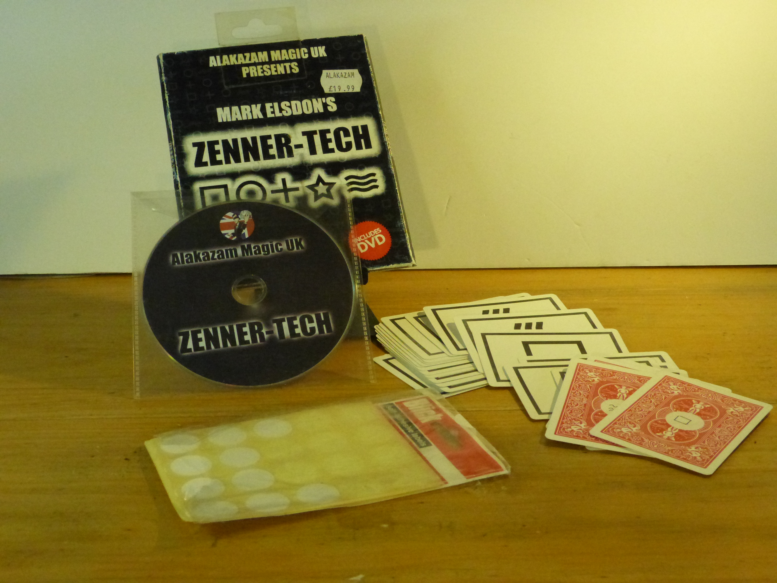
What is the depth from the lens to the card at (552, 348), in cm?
60.5
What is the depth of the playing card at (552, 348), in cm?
60.5
